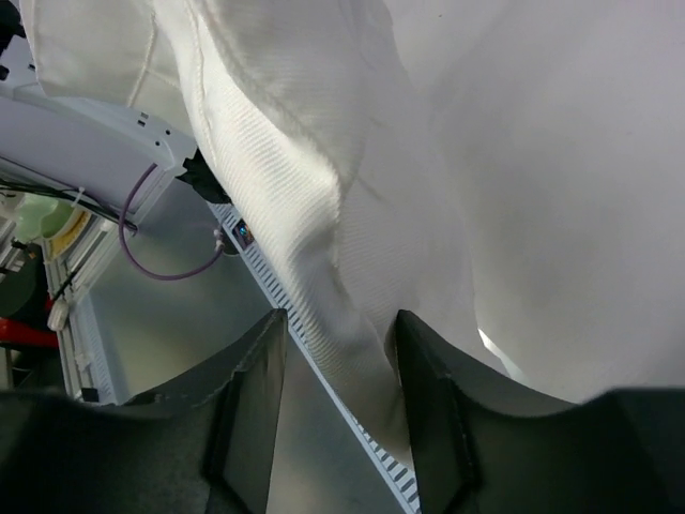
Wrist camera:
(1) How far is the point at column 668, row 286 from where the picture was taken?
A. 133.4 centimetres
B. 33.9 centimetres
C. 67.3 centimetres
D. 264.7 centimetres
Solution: B.
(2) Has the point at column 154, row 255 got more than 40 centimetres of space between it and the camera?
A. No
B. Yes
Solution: B.
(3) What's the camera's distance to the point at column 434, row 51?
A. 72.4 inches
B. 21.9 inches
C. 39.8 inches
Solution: B.
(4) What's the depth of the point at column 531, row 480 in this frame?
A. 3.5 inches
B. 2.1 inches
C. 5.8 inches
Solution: B.
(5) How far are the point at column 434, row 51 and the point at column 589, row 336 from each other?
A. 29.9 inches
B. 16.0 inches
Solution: B.
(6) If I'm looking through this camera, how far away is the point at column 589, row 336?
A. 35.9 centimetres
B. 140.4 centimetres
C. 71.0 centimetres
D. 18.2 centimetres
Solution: A.
